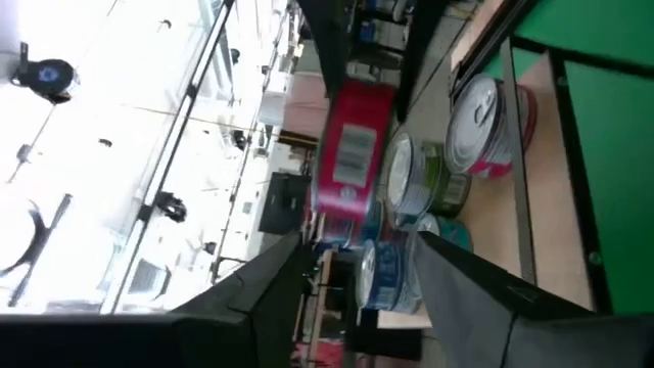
- Can you tell me which is farther away, the surface at [506, 283] or the surface at [47, 259]? Return JSON.
- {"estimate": "surface at [47, 259]"}
- I need to know: is the surface at [252, 202] over 2 m from the camera? Return JSON.
- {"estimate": true}
- Which is closer to the camera if you compare the surface at [620, 52] and the surface at [110, 89]? Return JSON.
- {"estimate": "surface at [620, 52]"}
- depth from camera for the surface at [214, 45]
Use metres. Return JSON.
- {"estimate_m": 3.34}
- Range to the surface at [148, 212]? Use metres. Return JSON.
- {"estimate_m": 2.71}
- If I drew a straight line from the surface at [148, 212] to the surface at [252, 202], how long would it be? Use metres. Return JSON.
- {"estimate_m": 1.71}
